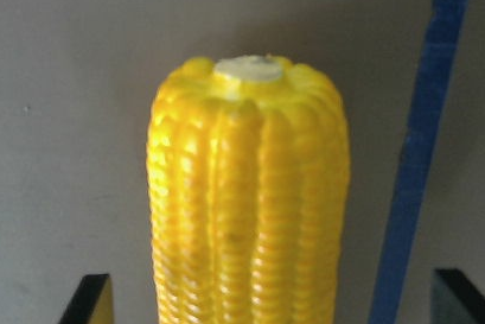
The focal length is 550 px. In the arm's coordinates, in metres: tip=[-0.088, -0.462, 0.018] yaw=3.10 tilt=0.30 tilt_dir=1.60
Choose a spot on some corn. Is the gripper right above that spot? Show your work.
Corn: pixel (249, 129)
Where the gripper would land: (267, 286)
Error right in the picture ≈ -0.007 m
Error up in the picture ≈ 0.062 m
Picture right, in the arm's axes = (cos(yaw), sin(yaw)) = (cos(3.10), sin(3.10)) = (-0.999, 0.042)
Picture up, in the arm's axes = (-sin(yaw), cos(yaw)) = (-0.042, -0.999)
Move = error right × picture right + error up × picture up = -0.007 × (-0.999, 0.042) + 0.062 × (-0.042, -0.999) = (0.004, -0.062) m
Target = tip + move = (-0.088, -0.462) + (0.004, -0.062) = (-0.084, -0.524) m
Length of the move = √(0.004² + (-0.062)²) = 0.062 m
Lined up (within 0.02 m)? 0.062 ≥ 0.02, so no
